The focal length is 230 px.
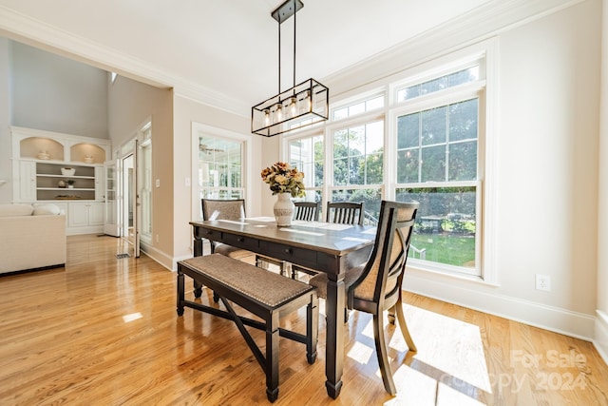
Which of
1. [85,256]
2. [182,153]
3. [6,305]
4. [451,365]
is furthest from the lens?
[85,256]

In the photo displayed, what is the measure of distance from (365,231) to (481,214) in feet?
4.01

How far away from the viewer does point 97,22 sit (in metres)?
2.24

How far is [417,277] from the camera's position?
2.47m

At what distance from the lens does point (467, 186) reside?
223 cm

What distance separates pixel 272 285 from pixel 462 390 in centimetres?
116

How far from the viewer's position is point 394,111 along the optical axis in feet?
8.70

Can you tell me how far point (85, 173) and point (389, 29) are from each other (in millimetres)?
8160

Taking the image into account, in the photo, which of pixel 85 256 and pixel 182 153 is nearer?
pixel 182 153

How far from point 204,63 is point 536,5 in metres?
3.31

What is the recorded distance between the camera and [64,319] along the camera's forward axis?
1.91 meters

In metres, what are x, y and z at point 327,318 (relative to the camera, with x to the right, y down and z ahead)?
(0.12, 0.61, 1.22)

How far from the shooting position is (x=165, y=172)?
3.42 m

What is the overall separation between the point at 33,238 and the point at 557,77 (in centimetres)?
587

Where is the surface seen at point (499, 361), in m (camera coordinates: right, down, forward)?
(1.23, 1.00, 1.44)

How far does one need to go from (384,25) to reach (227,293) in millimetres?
2728

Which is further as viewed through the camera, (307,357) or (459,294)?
(459,294)

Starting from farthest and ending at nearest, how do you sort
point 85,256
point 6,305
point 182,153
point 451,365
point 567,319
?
1. point 85,256
2. point 182,153
3. point 6,305
4. point 567,319
5. point 451,365

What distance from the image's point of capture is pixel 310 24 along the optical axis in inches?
87.1

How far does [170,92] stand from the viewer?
327 cm

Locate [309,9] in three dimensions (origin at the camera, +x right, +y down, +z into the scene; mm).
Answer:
(46, -1716, 2029)

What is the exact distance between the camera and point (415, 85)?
8.43 ft
